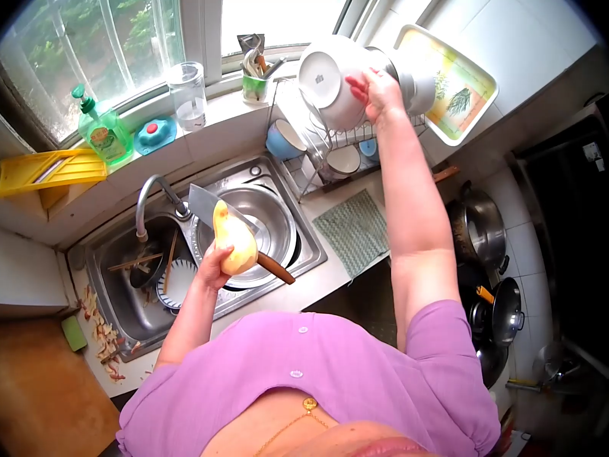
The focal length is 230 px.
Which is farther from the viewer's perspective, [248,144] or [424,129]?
[248,144]

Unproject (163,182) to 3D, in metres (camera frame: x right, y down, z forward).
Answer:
(-0.329, -0.113, 0.469)

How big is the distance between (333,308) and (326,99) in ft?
3.48

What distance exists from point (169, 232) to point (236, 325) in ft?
1.92

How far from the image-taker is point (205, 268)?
1.365 ft

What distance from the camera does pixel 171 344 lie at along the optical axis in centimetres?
35.5

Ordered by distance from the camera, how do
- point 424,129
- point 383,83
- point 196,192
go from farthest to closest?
point 424,129
point 196,192
point 383,83

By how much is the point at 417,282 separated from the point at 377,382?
13.4 cm

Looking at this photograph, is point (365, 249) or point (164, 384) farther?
point (365, 249)

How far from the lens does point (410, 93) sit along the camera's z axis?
456 mm

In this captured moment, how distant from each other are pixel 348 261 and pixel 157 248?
70.1 centimetres

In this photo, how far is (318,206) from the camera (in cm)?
75.5

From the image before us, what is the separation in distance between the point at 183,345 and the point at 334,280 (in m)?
0.48

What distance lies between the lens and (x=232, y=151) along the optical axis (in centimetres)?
73.1

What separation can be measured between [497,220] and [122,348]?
149.1 cm

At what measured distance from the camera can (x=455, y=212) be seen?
74.8cm

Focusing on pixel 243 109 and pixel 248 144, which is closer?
pixel 243 109

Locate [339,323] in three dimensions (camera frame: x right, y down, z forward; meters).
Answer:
(0.054, 0.144, 0.333)

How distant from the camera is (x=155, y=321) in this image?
2.219 feet

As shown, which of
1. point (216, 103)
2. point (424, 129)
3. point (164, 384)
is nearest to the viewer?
point (164, 384)

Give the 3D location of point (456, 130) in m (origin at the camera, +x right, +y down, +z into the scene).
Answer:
(0.436, -0.286, 0.522)

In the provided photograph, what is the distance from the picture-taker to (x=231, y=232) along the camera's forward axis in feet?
1.46

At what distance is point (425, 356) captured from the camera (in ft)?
0.63
